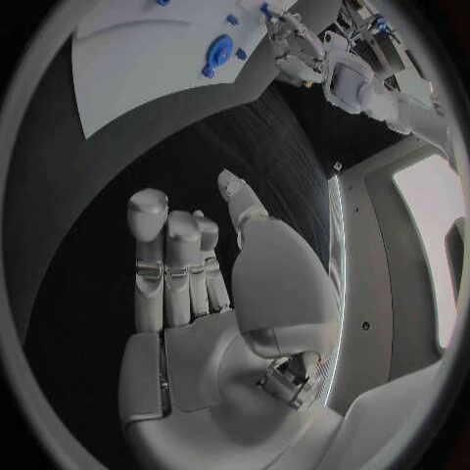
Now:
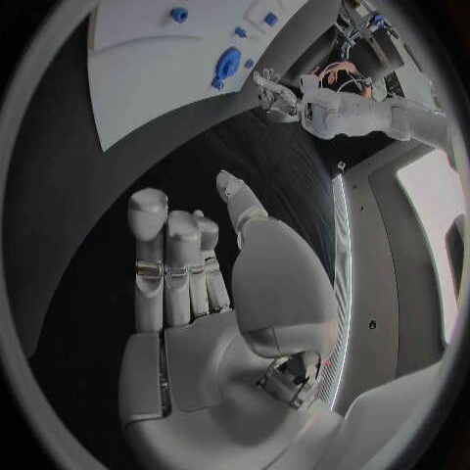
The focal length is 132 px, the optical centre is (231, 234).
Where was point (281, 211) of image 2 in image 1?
[277, 209]
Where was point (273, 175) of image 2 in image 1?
[268, 172]
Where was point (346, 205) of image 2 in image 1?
[341, 205]
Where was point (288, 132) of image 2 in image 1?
[285, 130]
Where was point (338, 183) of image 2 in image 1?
[334, 184]
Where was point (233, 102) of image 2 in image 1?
[226, 93]
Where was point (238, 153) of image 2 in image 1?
[233, 148]
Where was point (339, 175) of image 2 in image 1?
[335, 176]
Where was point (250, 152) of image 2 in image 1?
[245, 148]
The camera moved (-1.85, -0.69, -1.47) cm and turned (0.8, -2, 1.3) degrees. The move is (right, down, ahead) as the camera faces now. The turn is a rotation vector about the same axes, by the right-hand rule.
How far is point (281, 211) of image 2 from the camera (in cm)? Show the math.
Match in image 1: (277, 209)
Lens distortion: too large to triangulate
Depth ≈ 101.6 cm
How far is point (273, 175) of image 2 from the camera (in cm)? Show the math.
Match in image 1: (268, 172)
Lens distortion: too large to triangulate
Depth ≈ 106.2 cm
